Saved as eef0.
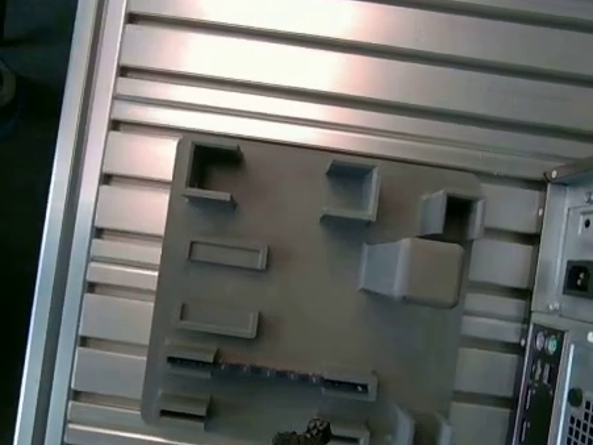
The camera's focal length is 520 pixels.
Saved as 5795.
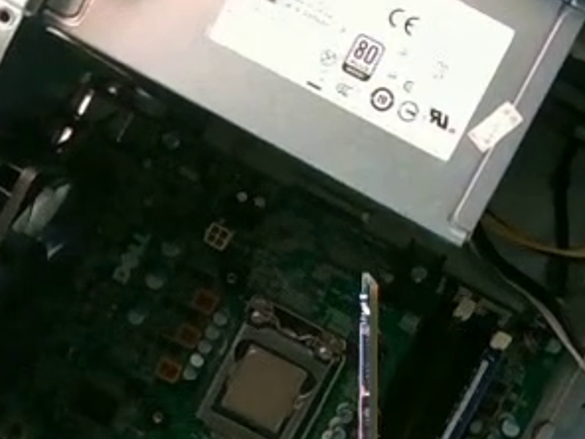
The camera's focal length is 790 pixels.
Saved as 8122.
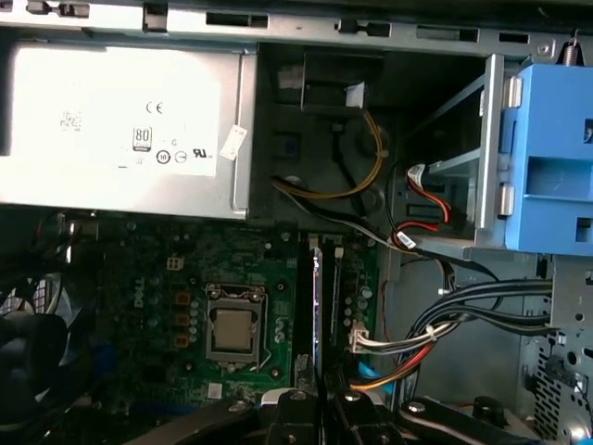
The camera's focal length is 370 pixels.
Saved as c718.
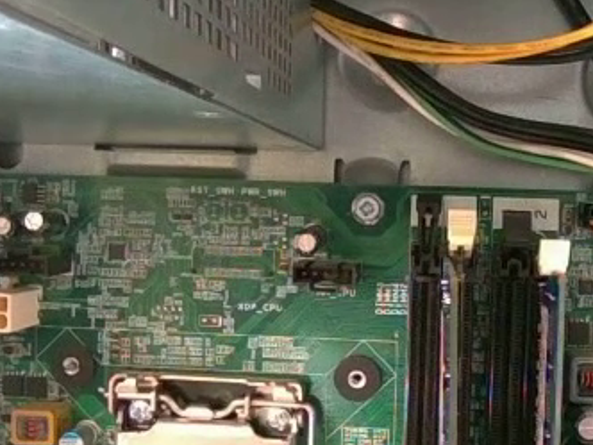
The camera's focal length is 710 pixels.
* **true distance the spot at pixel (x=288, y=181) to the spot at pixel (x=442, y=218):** 41 millimeters
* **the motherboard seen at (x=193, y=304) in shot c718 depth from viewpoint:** 188 millimeters
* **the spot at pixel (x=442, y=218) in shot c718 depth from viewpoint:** 170 millimeters
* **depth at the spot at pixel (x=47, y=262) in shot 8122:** 235 millimeters
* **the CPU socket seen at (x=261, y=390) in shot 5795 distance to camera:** 363 millimeters
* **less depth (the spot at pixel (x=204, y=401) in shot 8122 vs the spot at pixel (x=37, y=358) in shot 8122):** The spot at pixel (x=37, y=358) in shot 8122
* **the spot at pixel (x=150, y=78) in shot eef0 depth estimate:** 384 millimeters
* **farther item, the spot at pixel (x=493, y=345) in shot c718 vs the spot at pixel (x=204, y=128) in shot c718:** The spot at pixel (x=493, y=345) in shot c718
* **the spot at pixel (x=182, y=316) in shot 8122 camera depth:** 307 millimeters
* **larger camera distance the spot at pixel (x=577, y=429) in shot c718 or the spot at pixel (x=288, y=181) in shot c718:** The spot at pixel (x=288, y=181) in shot c718
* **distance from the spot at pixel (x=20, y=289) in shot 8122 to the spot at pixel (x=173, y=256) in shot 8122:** 127 millimeters
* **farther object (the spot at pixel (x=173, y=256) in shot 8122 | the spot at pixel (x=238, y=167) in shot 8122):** The spot at pixel (x=173, y=256) in shot 8122
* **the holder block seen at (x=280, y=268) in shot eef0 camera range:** 368 millimeters
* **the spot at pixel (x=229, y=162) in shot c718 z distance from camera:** 190 millimeters
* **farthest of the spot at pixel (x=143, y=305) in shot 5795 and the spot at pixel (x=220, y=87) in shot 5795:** The spot at pixel (x=143, y=305) in shot 5795
